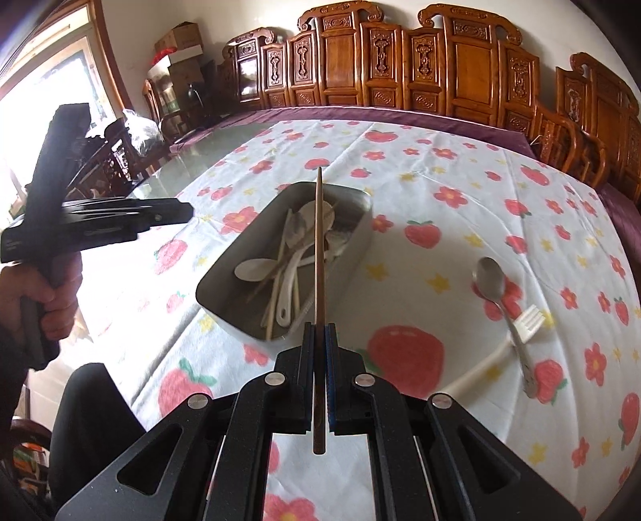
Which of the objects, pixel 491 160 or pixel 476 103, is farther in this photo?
pixel 476 103

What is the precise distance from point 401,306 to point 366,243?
0.086 m

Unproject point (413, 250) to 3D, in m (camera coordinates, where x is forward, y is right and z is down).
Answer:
(0.282, 0.114, -0.024)

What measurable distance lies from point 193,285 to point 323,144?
42.3 centimetres

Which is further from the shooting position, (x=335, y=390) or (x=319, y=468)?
(x=319, y=468)

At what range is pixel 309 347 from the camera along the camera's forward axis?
0.335ft

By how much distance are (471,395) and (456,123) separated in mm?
1088

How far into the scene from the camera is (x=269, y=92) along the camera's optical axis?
1.300 metres

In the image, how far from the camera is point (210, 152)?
658mm

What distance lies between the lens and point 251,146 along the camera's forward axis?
1.981 feet

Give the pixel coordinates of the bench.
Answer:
[472,77]

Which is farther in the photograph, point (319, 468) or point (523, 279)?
point (523, 279)

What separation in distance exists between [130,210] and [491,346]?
13.08 inches

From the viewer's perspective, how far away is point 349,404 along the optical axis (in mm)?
72

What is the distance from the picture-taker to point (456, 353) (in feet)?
0.646

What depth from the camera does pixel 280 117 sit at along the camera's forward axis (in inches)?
44.78

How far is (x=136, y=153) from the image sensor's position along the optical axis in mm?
1245

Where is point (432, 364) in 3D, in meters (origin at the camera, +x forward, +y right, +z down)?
(0.196, 0.104, 0.085)
